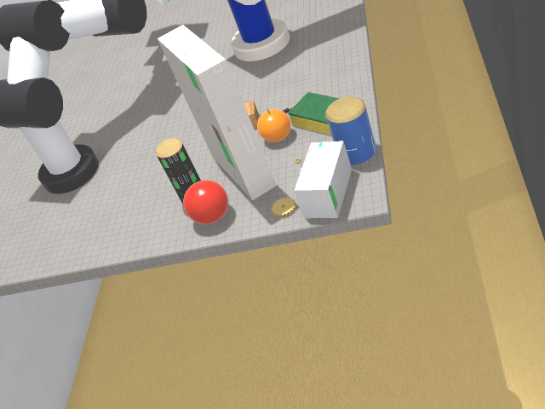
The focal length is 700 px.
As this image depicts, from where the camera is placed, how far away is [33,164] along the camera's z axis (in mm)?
1652

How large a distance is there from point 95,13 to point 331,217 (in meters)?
0.69

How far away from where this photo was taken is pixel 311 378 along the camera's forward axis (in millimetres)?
1827

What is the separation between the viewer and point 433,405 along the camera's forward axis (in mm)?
1670

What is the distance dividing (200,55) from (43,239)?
53.6cm

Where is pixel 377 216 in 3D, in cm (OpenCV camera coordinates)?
(18.1, 2.0, 119.7)

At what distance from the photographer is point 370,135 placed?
127.8cm

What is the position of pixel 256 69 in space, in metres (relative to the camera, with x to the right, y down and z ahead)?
(-0.037, -0.320, 1.659)

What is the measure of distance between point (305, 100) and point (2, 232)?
696 millimetres

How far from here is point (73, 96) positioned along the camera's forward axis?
183.5 cm

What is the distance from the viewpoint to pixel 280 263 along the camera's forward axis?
215.6cm

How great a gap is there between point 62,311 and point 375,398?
962 mm

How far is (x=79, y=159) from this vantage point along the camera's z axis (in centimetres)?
153.6

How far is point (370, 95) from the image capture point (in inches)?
57.10

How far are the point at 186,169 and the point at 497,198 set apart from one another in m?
1.14

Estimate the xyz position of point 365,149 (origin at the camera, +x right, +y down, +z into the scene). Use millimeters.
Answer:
(171, -101, 1280)

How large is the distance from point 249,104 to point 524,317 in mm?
896

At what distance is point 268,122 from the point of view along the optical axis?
54.61 inches
